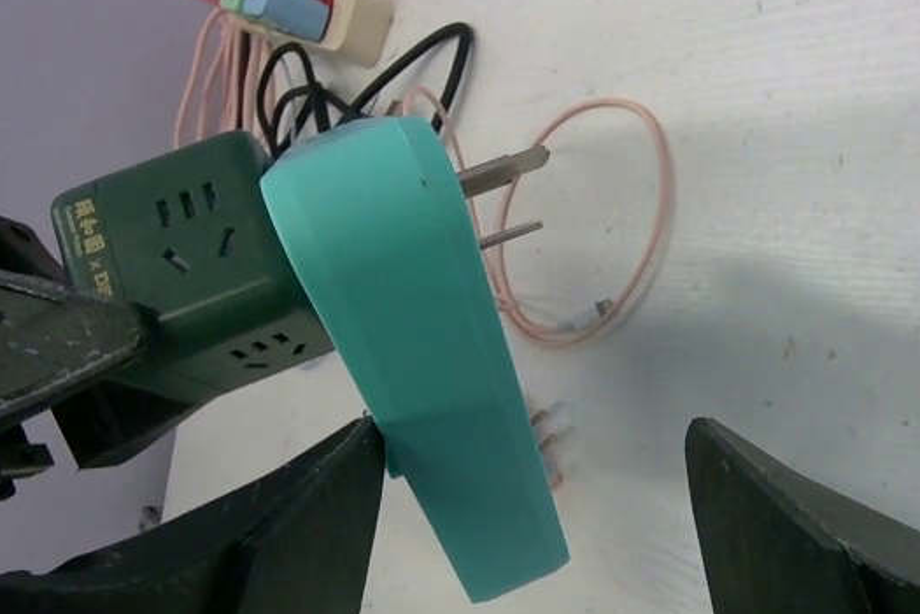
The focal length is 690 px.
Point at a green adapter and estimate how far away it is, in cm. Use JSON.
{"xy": [172, 235], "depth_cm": 17.2}
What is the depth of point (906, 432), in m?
0.206
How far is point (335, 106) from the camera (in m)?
0.468
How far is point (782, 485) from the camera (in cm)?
10.4
